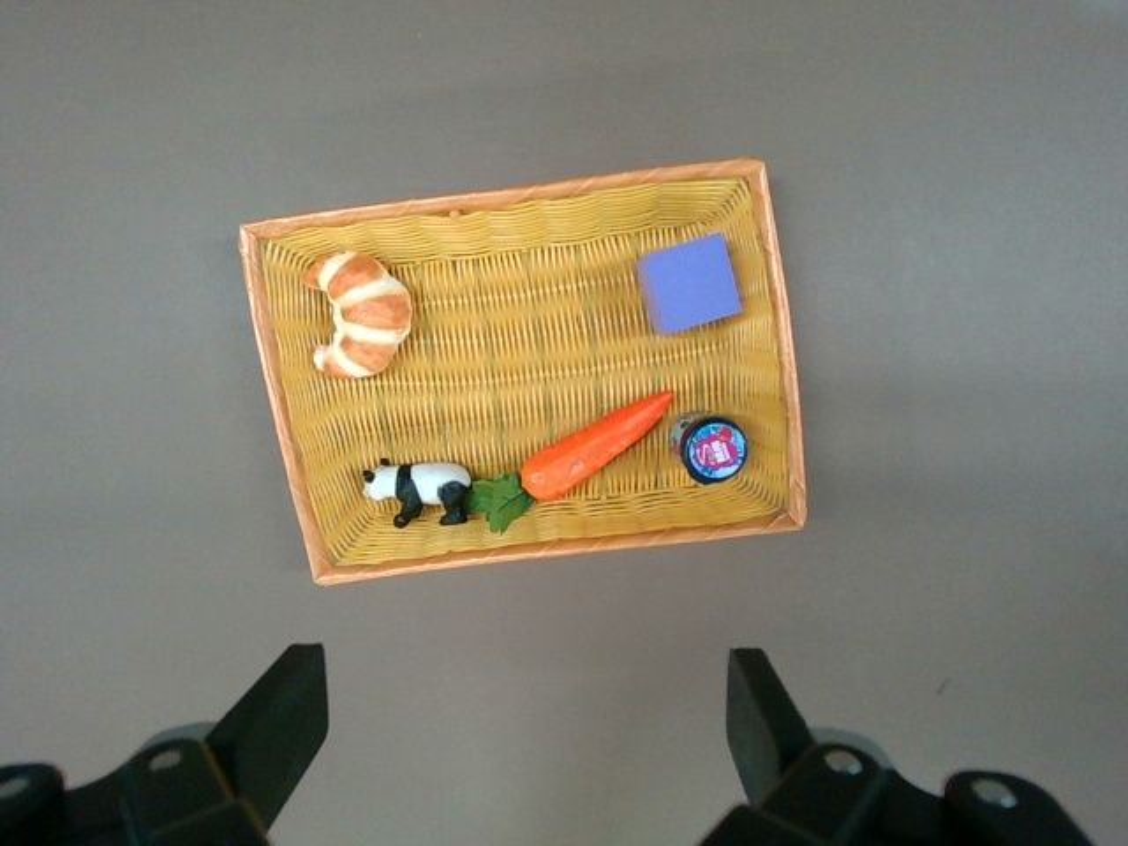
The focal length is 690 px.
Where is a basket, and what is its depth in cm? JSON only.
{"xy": [531, 342], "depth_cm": 57.5}
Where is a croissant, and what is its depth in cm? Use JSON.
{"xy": [371, 300], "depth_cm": 52.2}
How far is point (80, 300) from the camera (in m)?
0.57
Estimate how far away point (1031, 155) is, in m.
0.56
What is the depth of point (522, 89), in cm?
55.1
